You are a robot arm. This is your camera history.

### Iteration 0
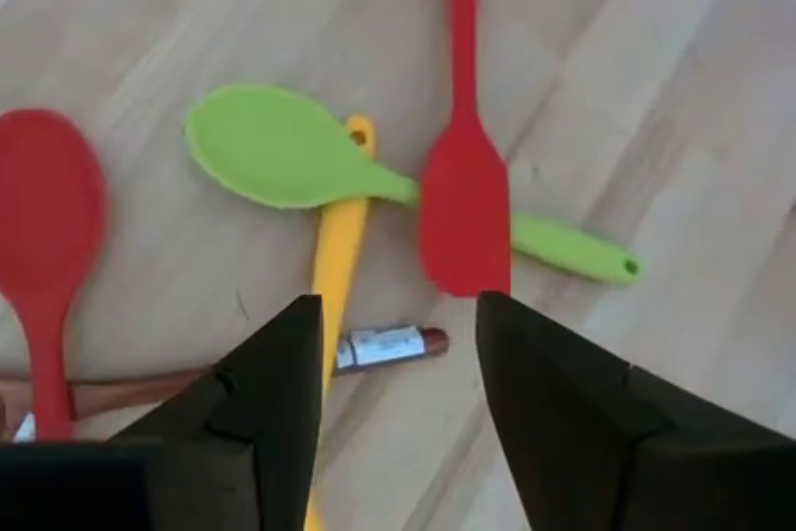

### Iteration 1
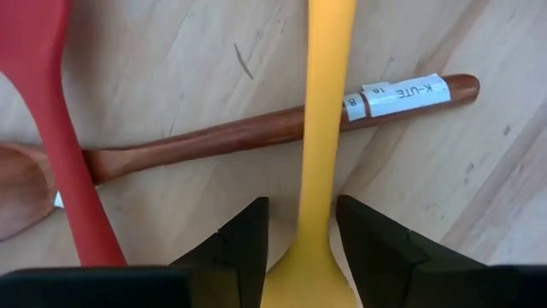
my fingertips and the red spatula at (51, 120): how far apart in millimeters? 90 millimeters.
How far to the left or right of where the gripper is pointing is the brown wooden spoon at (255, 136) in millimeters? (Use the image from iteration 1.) Left 16 millimeters.
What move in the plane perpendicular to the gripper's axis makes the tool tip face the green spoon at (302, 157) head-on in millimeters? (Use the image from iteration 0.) Left 24 millimeters, then up 2 millimeters.
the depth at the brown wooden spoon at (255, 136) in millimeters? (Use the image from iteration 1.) 90 millimeters.
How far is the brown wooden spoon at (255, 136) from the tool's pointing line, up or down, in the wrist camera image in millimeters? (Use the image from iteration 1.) Up 31 millimeters.
